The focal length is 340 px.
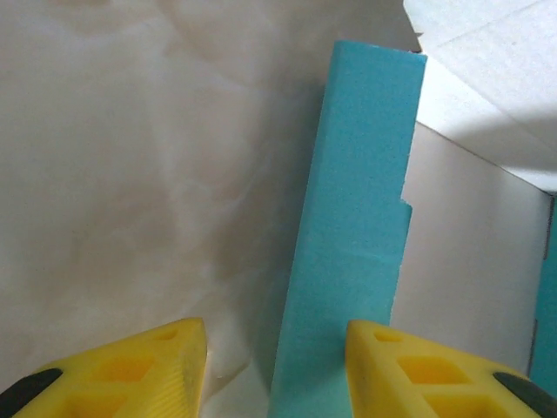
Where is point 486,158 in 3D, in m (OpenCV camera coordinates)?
(0.115, -0.029, 0.184)

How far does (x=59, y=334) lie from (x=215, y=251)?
0.044 metres

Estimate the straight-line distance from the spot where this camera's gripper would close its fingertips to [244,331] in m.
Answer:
0.019

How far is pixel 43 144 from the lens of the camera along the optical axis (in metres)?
0.079

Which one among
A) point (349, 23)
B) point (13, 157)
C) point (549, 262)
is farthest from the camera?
point (549, 262)

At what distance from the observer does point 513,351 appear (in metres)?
0.211

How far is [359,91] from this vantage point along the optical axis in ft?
0.303

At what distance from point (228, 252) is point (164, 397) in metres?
0.049

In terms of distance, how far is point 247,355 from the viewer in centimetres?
11.0

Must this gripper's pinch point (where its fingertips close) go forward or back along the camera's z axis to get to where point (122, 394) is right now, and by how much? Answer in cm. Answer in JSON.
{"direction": "back", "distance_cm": 3.6}

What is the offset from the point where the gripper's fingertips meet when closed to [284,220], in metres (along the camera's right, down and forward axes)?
(0.003, -0.031, 0.022)

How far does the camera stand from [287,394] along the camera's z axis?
9.2 centimetres

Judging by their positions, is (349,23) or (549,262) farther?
(549,262)

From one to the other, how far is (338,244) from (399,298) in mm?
76

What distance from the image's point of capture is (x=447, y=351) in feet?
0.236

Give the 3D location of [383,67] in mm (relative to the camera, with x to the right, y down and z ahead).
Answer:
(30, -39, 93)

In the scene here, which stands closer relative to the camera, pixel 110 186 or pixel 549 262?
pixel 110 186

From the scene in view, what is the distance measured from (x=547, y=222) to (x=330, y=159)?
0.222m

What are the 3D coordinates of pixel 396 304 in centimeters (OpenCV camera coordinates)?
(5.4, 4.0, 14.9)

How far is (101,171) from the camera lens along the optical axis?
86 millimetres

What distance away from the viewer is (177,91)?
95mm

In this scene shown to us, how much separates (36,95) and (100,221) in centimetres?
3.2

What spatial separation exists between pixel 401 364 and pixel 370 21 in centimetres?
12.5

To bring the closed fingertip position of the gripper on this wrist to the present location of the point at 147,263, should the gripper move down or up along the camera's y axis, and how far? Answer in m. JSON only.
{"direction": "up", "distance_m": 0.020}

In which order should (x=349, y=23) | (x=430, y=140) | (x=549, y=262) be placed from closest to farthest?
(x=349, y=23)
(x=430, y=140)
(x=549, y=262)

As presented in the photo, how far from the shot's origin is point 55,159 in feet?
0.263
